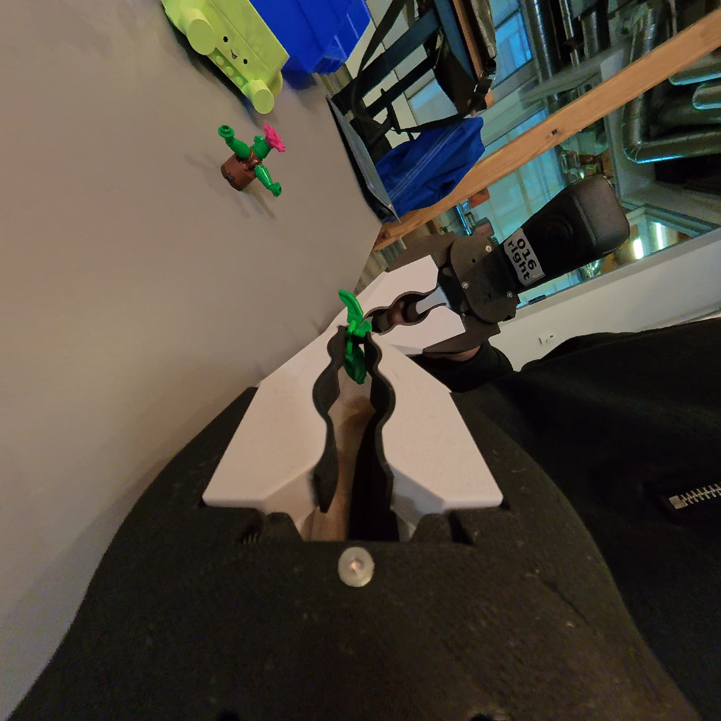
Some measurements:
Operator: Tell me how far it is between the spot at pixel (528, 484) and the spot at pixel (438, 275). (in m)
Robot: Around 0.190 meters.
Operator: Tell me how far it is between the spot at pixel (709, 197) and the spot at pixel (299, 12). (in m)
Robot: Around 3.960 meters.
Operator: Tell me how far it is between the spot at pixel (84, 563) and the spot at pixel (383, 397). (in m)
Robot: Around 0.087 meters.
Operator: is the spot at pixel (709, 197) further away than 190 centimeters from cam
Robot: Yes.
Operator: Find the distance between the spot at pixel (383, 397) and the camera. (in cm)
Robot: Around 10.0 centimeters.
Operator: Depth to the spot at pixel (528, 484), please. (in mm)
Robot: Around 67 millimeters.
